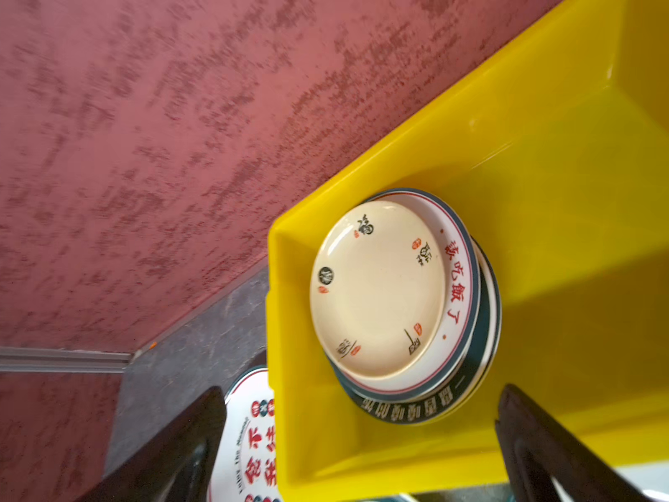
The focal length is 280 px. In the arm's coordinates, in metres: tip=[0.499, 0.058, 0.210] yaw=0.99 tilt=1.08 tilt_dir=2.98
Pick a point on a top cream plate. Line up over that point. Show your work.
Top cream plate: at (378, 291)
Going straight down, the gripper lands at: (493, 398)
Error right in the image: about -0.067 m
Error up in the image: about 0.083 m
Image right, in the arm's axes = (cos(yaw), sin(yaw)) = (cos(0.99), sin(0.99)) = (0.549, 0.836)
Image up, in the arm's axes = (-sin(yaw), cos(yaw)) = (-0.836, 0.549)
Move = error right * image right + error up * image up = -0.067 * (0.549, 0.836) + 0.083 * (-0.836, 0.549) = (-0.106, -0.010) m
New position = tip + move = (0.499, 0.058) + (-0.106, -0.010) = (0.393, 0.048) m
Length of the move = sqrt((-0.106)^2 + (-0.010)^2) = 0.106 m
Already lined up (within 0.02 m)? 0.106 >= 0.02, so no
